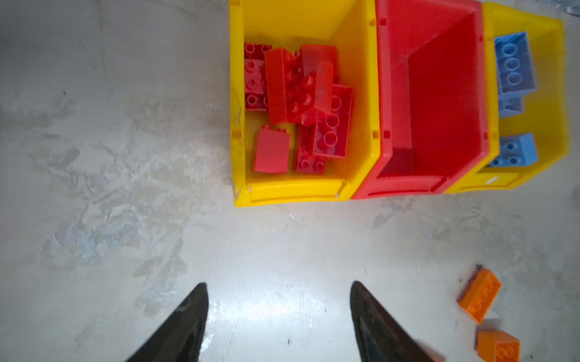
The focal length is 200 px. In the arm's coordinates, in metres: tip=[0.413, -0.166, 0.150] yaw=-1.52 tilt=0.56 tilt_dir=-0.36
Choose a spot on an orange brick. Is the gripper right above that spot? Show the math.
Orange brick: pixel (476, 302)
Where the gripper would land: (251, 230)
Offset right in the picture ~ 0.304 m
Offset up in the picture ~ -0.105 m
Picture right, in the arm's axes = (cos(yaw), sin(yaw)) = (cos(-1.52), sin(-1.52)) = (0.051, -0.999)
Picture up, in the arm's axes = (-sin(yaw), cos(yaw)) = (0.999, 0.051)
Move = offset right * picture right + offset up * picture up = 0.304 * (0.051, -0.999) + (-0.105) * (0.999, 0.051) = (-0.089, -0.309) m
New position = tip + move = (0.413, -0.166) + (-0.089, -0.309) = (0.324, -0.475) m
Length of the move = sqrt((-0.089)**2 + (-0.309)**2) = 0.322 m
Lined up (within 0.02 m)? 0.322 >= 0.02, so no
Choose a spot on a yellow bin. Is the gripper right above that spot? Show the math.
Yellow bin: pixel (287, 23)
Where the gripper would land: (251, 230)
Offset right in the picture ~ 0.030 m
Offset up in the picture ~ 0.194 m
Picture right, in the arm's axes = (cos(yaw), sin(yaw)) = (cos(-1.52), sin(-1.52)) = (0.051, -0.999)
Picture up, in the arm's axes = (-sin(yaw), cos(yaw)) = (0.999, 0.051)
Move = offset right * picture right + offset up * picture up = 0.030 * (0.051, -0.999) + 0.194 * (0.999, 0.051) = (0.195, -0.020) m
New position = tip + move = (0.413, -0.166) + (0.195, -0.020) = (0.608, -0.186) m
Length of the move = sqrt(0.195**2 + (-0.020)**2) = 0.196 m
Lined up (within 0.02 m)? 0.196 >= 0.02, so no
